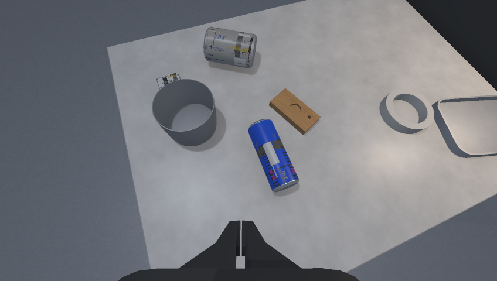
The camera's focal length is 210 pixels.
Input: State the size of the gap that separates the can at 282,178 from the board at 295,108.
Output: 4.1 cm.
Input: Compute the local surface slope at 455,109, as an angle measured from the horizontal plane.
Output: 0°.
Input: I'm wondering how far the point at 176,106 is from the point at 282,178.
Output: 27.0 cm.
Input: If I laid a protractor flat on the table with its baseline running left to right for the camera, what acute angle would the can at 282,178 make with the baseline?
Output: 70°.
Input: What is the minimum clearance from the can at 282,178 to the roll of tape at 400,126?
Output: 25.1 cm.
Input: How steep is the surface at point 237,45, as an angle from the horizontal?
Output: 35°.
